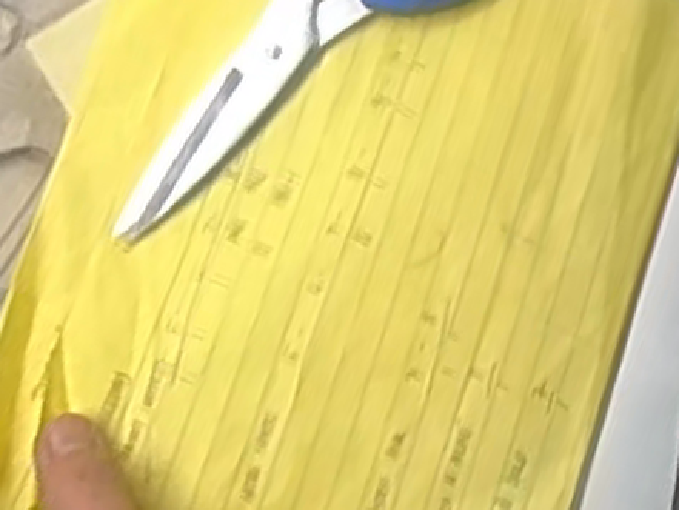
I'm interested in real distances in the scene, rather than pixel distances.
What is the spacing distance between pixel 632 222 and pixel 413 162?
7.2cm

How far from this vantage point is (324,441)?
0.36 meters

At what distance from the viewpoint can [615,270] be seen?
13.97 inches

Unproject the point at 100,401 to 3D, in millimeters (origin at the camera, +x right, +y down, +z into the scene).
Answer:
(-70, 43, 361)

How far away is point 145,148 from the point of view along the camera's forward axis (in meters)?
0.37

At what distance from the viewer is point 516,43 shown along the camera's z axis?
0.37 metres

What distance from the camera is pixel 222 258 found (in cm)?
36.7

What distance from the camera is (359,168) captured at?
1.192 feet

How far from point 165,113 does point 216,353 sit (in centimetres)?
7.8

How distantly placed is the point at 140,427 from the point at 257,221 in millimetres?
71

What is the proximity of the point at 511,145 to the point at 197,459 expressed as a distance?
0.445 ft

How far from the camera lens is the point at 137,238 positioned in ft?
1.22

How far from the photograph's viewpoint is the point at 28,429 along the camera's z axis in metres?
0.36

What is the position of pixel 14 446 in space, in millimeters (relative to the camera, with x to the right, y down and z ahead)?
(-93, 55, 357)

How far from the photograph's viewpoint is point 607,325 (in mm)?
354

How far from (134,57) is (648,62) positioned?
0.543 ft

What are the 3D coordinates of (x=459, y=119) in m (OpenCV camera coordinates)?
(0.038, -0.043, 0.364)

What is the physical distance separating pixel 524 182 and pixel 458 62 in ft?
0.15
